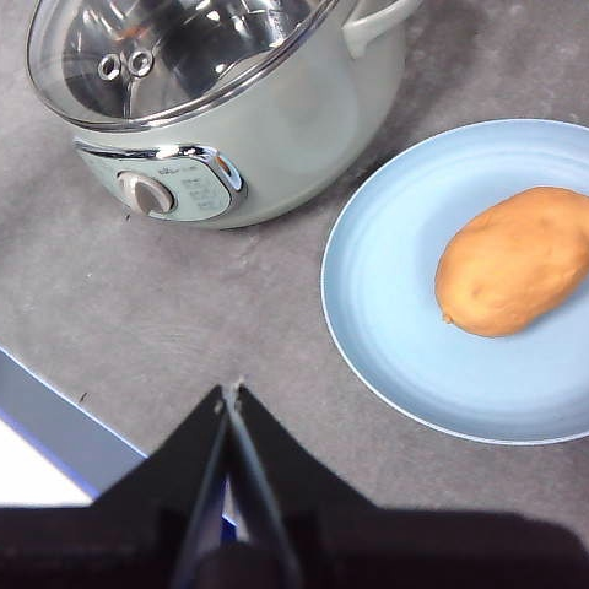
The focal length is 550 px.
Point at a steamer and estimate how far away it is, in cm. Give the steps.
Position in the image: (293, 136)
Edges: (57, 114), (387, 114)
Span in pixels = 387 - 57 = 330 px
True span ≈ 21.6 cm
Depth = focal length · true span / span in pixels = 550 · 21.6 / 330 = 36.0 cm
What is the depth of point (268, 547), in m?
0.084
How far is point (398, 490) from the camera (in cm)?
31.4
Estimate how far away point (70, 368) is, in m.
0.441
